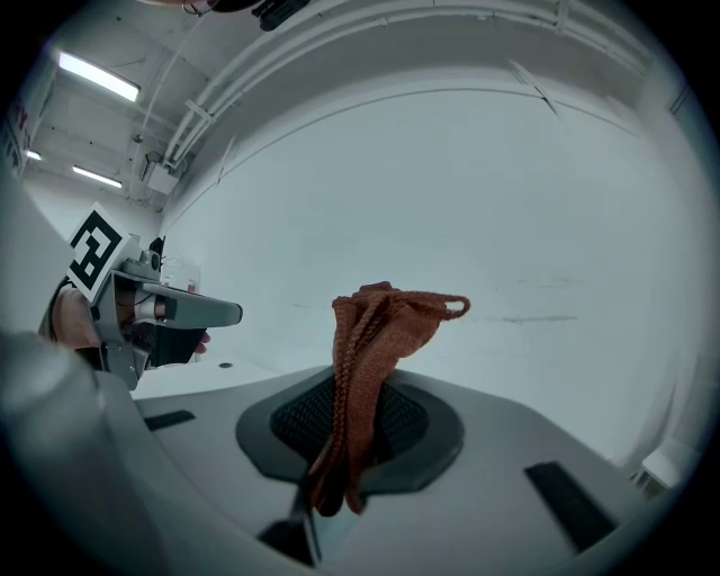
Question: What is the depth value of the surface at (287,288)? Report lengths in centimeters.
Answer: 70.6 cm

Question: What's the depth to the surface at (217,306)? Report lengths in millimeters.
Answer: 142 mm

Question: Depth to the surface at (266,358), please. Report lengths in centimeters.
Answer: 70.1 cm

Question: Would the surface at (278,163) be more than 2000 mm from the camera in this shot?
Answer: No

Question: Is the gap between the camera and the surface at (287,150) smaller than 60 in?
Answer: Yes

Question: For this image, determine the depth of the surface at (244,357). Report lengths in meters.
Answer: 0.759 m

